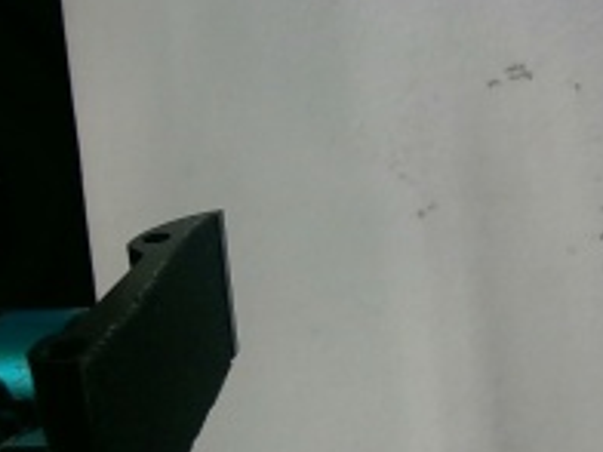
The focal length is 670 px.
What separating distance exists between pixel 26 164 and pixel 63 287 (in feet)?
0.223

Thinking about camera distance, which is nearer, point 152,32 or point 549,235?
point 549,235

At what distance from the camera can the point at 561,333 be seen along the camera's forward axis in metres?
0.220

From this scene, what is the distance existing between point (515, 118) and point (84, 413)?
0.193 meters

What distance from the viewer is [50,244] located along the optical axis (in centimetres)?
38.0

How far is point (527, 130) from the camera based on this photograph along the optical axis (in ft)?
0.740

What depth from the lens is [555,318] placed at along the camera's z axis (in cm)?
22.1

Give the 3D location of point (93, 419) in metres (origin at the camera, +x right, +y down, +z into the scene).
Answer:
(-0.019, 0.018, 0.069)

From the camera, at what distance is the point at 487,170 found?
0.228m

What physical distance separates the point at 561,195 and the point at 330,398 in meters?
0.108

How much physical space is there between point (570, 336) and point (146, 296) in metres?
0.179

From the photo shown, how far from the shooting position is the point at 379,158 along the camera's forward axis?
23.7cm

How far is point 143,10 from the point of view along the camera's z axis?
0.260 m

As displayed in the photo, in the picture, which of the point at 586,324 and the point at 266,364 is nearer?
the point at 586,324

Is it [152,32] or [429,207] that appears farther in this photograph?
[152,32]

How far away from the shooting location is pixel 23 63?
1.253 ft

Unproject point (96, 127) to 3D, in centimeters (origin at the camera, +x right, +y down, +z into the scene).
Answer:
(-7.3, -3.7, 26.2)

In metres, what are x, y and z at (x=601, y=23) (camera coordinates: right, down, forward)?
(0.106, -0.072, 0.220)

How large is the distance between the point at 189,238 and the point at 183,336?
0.045 ft

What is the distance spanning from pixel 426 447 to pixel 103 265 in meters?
0.133

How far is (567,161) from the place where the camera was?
22.2cm
